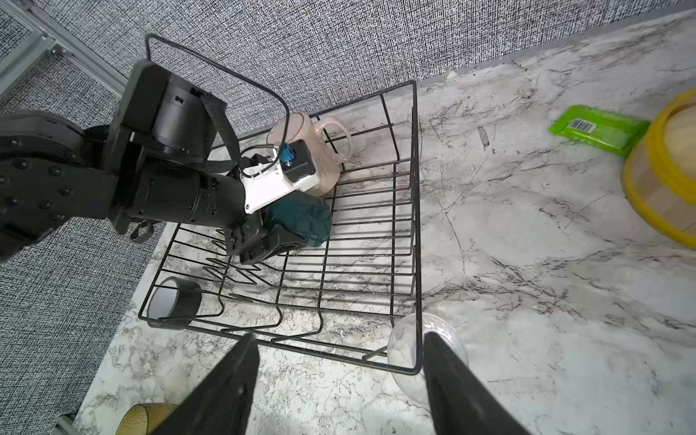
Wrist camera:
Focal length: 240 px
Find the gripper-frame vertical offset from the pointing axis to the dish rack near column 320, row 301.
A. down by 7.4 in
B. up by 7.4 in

A

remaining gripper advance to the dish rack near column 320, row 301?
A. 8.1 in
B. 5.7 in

A

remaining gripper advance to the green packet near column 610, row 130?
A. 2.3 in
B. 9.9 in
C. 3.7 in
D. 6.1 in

B

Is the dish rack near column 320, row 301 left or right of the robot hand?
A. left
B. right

A

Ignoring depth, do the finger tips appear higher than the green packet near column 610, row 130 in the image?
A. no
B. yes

A

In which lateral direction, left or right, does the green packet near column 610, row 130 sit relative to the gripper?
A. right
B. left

A

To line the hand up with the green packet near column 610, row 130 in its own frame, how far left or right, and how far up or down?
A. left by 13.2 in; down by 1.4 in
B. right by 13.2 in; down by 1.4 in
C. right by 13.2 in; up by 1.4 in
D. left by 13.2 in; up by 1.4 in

C

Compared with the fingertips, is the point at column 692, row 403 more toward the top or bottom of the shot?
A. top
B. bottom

B

